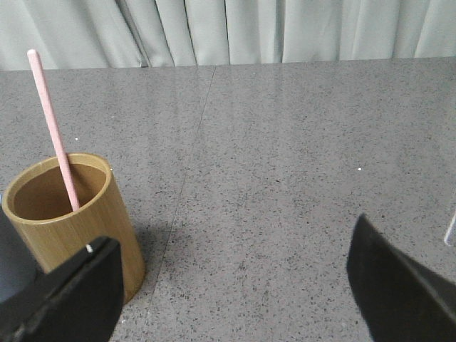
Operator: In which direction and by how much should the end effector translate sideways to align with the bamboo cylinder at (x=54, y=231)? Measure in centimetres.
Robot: 12.6 left
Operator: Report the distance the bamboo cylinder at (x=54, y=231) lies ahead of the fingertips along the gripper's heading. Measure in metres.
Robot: 0.120
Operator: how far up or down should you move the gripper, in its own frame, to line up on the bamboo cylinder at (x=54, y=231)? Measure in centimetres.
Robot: 6.4 down
